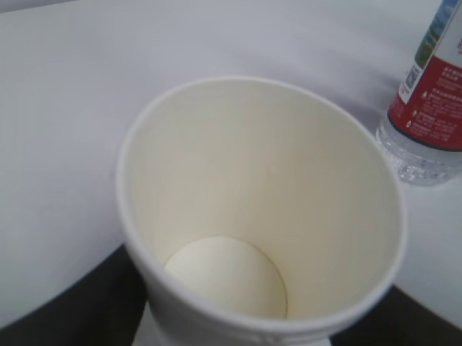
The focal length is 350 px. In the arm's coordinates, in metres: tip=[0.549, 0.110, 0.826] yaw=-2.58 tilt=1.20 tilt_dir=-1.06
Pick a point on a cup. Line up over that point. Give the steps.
Cup: pixel (260, 203)
Spot straight below the gripper: (224, 304)
Gap right in the image ≈ 0.009 m
Gap up in the image ≈ 0.026 m
Image right, in the arm's axes = (cos(yaw), sin(yaw)) = (cos(-2.58), sin(-2.58)) = (-0.846, -0.533)
Image up, in the arm's axes = (-sin(yaw), cos(yaw)) = (0.533, -0.846)
Move = gap right * image right + gap up * image up = 0.009 * (-0.846, -0.533) + 0.026 * (0.533, -0.846) = (0.006, -0.027) m
New position = tip + move = (0.549, 0.110) + (0.006, -0.027) = (0.555, 0.083) m
Length of the move = sqrt(0.006^2 + (-0.027)^2) = 0.028 m
Lined up to begin with (within 0.02 m)? 0.028 >= 0.02, so no
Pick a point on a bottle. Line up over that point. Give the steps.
Bottle: pixel (419, 132)
Spot straight below the gripper: (224, 304)
Gap right in the image ≈ 0.117 m
Gap up in the image ≈ 0.109 m
Image right, in the arm's axes = (cos(yaw), sin(yaw)) = (cos(-2.58), sin(-2.58)) = (-0.846, -0.533)
Image up, in the arm's axes = (-sin(yaw), cos(yaw)) = (0.533, -0.846)
Move = gap right * image right + gap up * image up = 0.117 * (-0.846, -0.533) + 0.109 * (0.533, -0.846) = (-0.041, -0.155) m
New position = tip + move = (0.549, 0.110) + (-0.041, -0.155) = (0.508, -0.045) m
Length of the move = sqrt((-0.041)^2 + (-0.155)^2) = 0.160 m
Lined up to begin with (within 0.02 m)? 0.160 >= 0.02, so no
